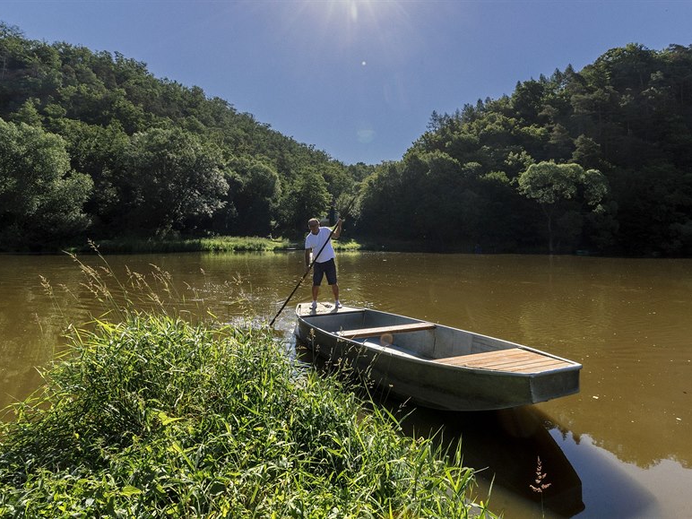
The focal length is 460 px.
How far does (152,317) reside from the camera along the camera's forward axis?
380 centimetres

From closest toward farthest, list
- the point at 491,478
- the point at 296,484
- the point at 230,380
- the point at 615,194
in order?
1. the point at 296,484
2. the point at 230,380
3. the point at 491,478
4. the point at 615,194

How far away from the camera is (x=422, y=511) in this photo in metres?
2.27

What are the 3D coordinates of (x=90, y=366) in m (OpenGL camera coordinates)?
(-1.76, -0.74, -3.27)

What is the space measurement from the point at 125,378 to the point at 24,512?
1073mm

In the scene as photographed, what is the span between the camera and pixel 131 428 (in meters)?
2.90

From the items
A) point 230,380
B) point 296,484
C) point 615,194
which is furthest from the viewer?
point 615,194

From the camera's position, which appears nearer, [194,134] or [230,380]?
[230,380]

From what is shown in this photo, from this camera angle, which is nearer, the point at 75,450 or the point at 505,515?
the point at 75,450

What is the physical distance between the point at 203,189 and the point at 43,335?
39.5m

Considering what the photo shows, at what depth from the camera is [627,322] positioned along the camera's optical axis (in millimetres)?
9869

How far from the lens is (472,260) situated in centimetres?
3088

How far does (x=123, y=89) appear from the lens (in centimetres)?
6675

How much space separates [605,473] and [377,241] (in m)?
45.4

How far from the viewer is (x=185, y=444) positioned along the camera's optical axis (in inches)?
105

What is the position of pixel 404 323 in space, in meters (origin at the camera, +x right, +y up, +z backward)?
(0.94, -1.01, -7.19)

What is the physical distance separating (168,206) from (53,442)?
4393 cm

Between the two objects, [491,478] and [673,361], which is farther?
[673,361]

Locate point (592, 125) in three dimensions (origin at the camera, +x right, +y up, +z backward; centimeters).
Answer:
(2687, 1457, -4842)

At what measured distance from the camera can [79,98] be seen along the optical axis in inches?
2195

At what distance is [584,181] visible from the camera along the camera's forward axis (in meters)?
39.4

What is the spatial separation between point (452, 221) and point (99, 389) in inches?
1766

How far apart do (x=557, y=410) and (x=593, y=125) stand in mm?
52773
